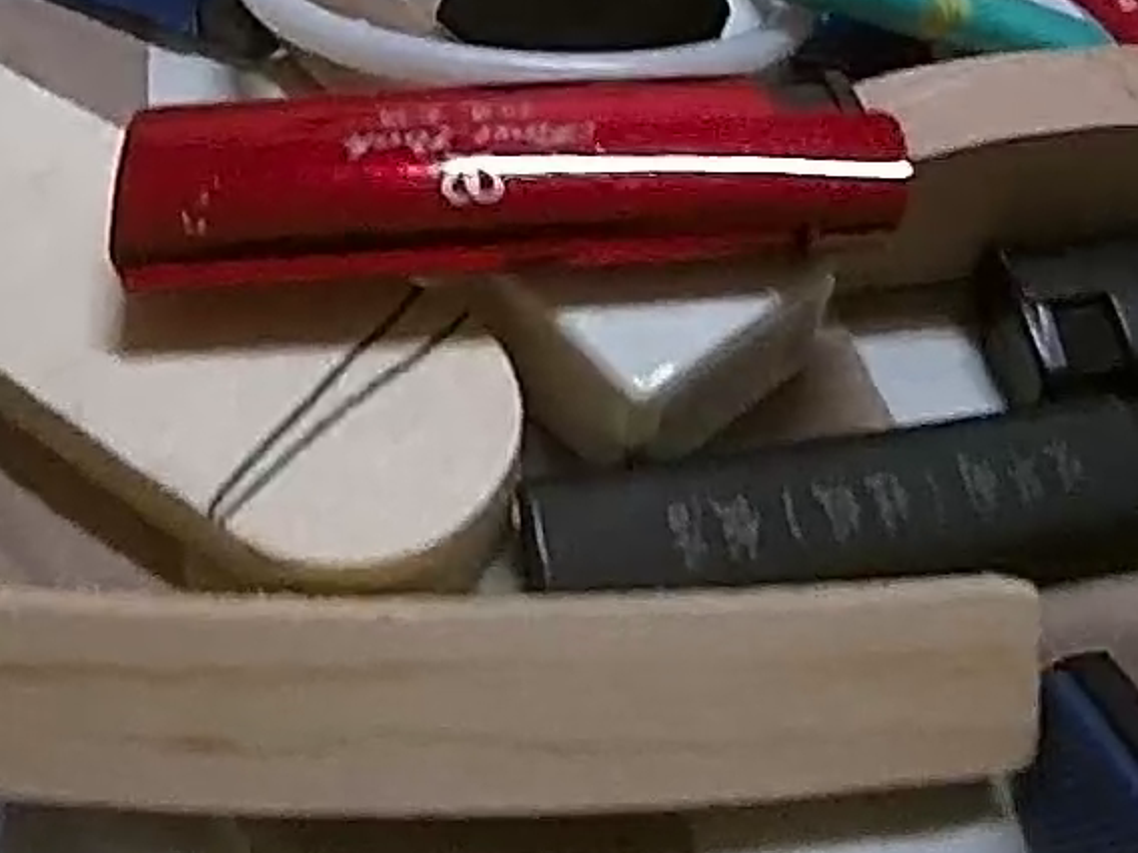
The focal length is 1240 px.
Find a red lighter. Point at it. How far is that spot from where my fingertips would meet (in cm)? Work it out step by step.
Where the fingertips would meet: pixel (490, 641), depth ~ 13.1 cm
Red lighter: pixel (477, 179), depth ~ 11.9 cm
Forward = object depth - fingertip depth = 11.9 - 13.1 = -1.2 cm
Right of the fingertips ~ -0.1 cm
Down from the fingertips ~ -4.8 cm
Distance = sqrt(forward**2 + right**2 + down**2) = sqrt((-1.2)**2 + (-0.1)**2 + (-4.8)**2) = 4.9 cm
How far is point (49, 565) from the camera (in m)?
0.118
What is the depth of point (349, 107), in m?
0.125
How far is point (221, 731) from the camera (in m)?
0.098
